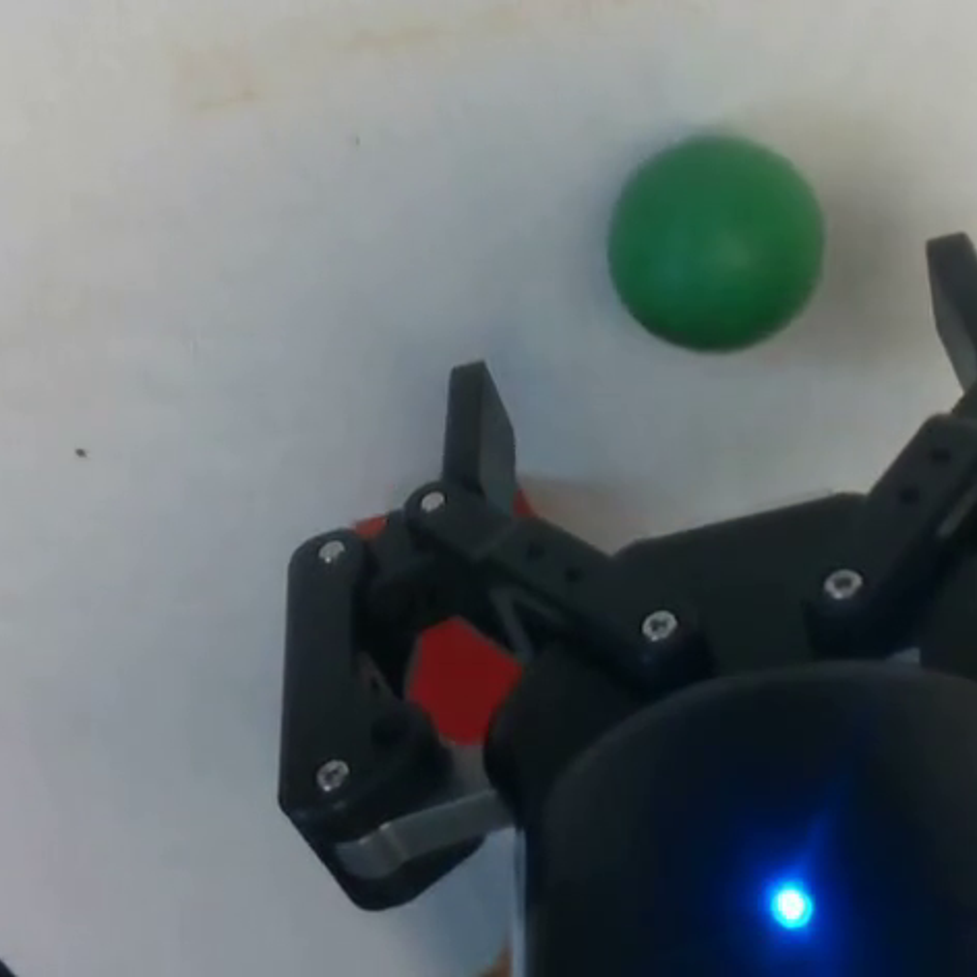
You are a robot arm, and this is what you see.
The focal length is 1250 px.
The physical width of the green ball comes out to four centimetres.
